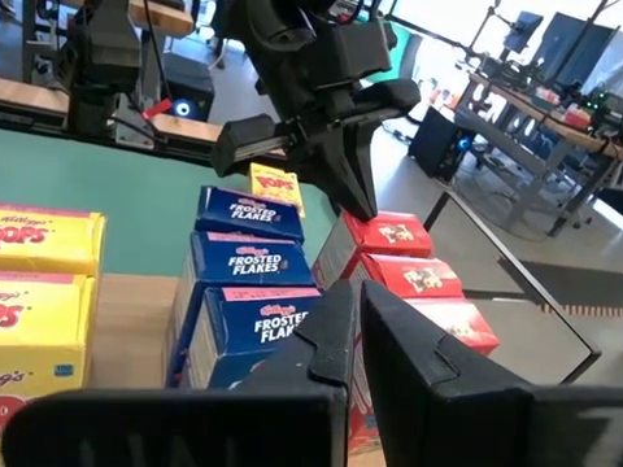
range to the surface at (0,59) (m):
2.230
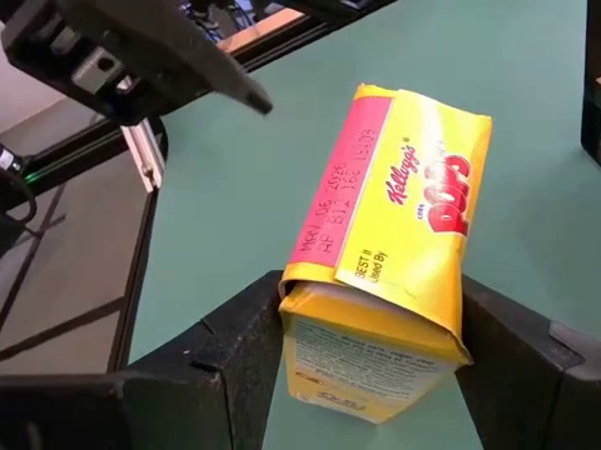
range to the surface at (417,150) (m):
0.092
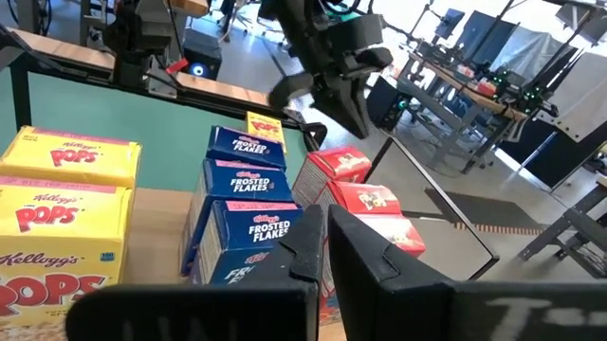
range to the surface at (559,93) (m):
3.747
